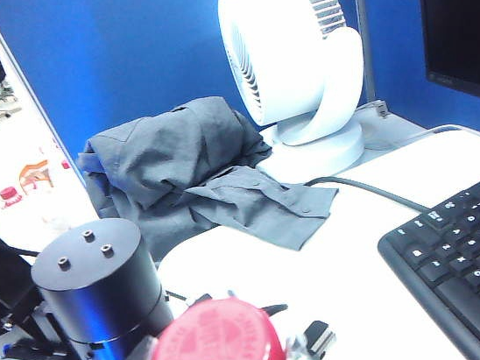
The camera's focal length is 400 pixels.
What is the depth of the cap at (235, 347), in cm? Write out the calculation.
True span ≈ 2.9 cm
Opposite edges: (154, 347), (281, 347)
Span in pixels = 281 - 154 = 127 px
Depth = focal length · true span / span in pixels = 400 · 2.9 / 127 = 9.1 cm
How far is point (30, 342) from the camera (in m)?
0.255
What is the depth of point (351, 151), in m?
0.599
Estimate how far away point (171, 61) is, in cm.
61.6
